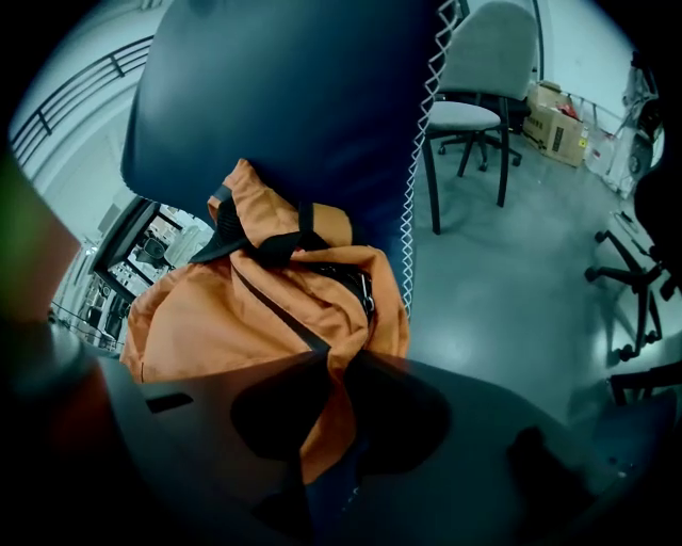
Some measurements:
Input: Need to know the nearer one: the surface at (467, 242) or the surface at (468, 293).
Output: the surface at (468, 293)
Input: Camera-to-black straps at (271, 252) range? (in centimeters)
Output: ~11.9 cm
